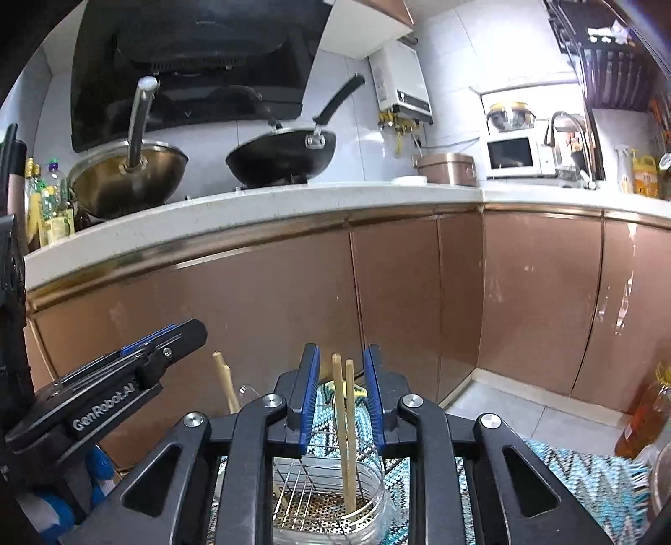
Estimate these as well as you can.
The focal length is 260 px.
### depth check: the surface at (x=159, y=324) vs the surface at (x=482, y=146), which is farther
The surface at (x=482, y=146)

### How far away from the viewer does the surface at (x=223, y=218) sit? A rough figure will do.
Roughly 321 mm

### Does the surface at (x=535, y=207) sit beyond the 1200 mm mark from the camera? True or false?
False

### Kindly provide the distance between the surface at (x=465, y=115) and the surface at (x=179, y=414). A rough figure will do.
Roughly 1766 mm

### 2000 mm — is the surface at (x=465, y=115) closer than that to the camera? True or false?
True

### Give me the range from the camera to the surface at (x=179, y=414). A rough figure will do.
Roughly 316 mm

